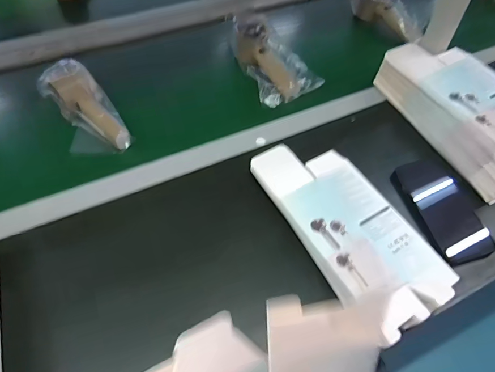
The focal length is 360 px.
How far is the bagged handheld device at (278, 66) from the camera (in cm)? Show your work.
Edge pixels: (234, 15), (307, 93)
True size ≈ 18.2 cm
Size in the image = √((307 − 234)² + (93 − 15)²) = 107 px
Distance from the camera = focal length × true size ÷ size in the image = 360 × 18.2 ÷ 107 = 61.2 cm
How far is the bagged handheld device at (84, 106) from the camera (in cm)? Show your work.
Edge pixels: (52, 65), (122, 151)
True size ≈ 16.5 cm
Size in the image = √((122 − 52)² + (151 − 65)²) = 111 px
Distance from the camera = focal length × true size ÷ size in the image = 360 × 16.5 ÷ 111 = 53.5 cm
